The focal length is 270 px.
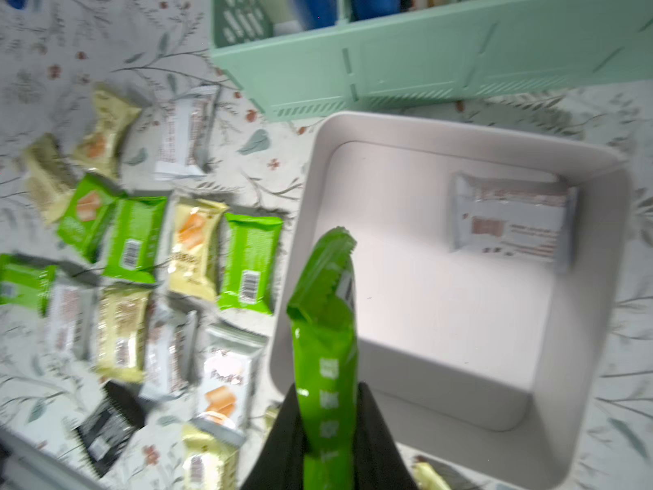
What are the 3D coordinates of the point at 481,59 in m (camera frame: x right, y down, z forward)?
(0.099, -0.110, 0.170)

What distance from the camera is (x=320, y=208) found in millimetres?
238

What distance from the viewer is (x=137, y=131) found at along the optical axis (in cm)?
29.4

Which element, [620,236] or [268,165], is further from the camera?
[268,165]

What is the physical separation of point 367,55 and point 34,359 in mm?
442

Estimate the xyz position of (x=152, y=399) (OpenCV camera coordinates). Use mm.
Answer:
(-171, 142, 277)

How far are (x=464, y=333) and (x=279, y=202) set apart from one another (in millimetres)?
185

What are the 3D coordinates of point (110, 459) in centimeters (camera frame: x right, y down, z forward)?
(-20.8, 19.4, 27.3)

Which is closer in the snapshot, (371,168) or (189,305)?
(371,168)

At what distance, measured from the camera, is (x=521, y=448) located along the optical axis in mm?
182

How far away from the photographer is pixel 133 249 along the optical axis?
26.8cm

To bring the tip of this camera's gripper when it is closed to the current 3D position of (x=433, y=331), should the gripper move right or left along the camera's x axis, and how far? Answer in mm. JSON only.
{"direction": "right", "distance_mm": 81}

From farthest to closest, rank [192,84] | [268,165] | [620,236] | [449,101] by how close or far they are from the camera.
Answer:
[192,84], [268,165], [449,101], [620,236]

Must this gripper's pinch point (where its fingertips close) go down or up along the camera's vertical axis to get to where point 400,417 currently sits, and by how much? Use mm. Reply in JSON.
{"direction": "down", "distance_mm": 63}

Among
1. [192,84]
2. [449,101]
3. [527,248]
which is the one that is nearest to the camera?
[527,248]

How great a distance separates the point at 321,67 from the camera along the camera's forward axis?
0.176 m

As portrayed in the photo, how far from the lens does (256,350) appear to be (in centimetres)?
24.2

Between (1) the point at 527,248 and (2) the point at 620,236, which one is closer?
(2) the point at 620,236

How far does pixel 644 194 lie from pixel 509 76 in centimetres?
12.5

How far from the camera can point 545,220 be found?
7.36 inches

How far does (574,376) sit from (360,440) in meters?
0.171

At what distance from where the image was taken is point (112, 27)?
0.998 ft

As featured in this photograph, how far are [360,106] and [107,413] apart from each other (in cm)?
34.4

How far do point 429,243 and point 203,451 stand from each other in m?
0.253

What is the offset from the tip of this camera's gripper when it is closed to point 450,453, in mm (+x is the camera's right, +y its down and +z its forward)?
(73, 69, 71)

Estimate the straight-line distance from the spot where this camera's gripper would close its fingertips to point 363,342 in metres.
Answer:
0.136

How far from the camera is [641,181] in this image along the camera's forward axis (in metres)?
0.191
